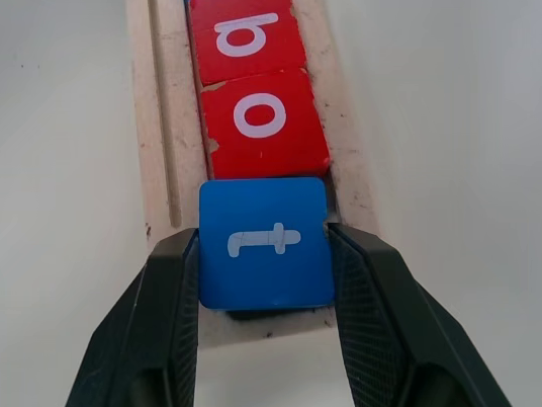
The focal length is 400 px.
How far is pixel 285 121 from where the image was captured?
0.372 ft

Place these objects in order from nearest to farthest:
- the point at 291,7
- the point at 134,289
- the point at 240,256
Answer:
the point at 134,289 < the point at 240,256 < the point at 291,7

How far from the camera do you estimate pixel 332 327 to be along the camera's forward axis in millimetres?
102

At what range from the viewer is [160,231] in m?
0.112

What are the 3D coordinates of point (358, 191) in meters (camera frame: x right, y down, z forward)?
(0.024, -0.003, 0.113)

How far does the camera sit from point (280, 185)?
99 millimetres

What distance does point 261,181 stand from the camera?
0.100m

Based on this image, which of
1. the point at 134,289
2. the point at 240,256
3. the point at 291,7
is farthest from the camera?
the point at 291,7

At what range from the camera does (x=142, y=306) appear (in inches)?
2.58

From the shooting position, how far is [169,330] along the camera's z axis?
6.2 centimetres

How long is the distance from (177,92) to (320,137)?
0.047 meters

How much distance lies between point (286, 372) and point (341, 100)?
76mm

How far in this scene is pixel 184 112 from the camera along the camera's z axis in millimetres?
121

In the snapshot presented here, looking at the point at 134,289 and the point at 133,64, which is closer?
the point at 134,289

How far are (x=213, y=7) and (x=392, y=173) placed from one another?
0.075 meters

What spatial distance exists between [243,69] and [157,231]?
0.176 ft

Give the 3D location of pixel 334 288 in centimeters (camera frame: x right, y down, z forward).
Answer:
(1.4, 1.9, 9.3)

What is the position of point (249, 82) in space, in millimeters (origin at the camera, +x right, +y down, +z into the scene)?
(-7, -35, 117)

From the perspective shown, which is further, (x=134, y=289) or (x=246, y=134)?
(x=246, y=134)

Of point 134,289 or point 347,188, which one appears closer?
point 134,289

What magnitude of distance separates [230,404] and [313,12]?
115 millimetres

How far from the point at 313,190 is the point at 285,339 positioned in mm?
38

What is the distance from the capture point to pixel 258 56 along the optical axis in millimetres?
119
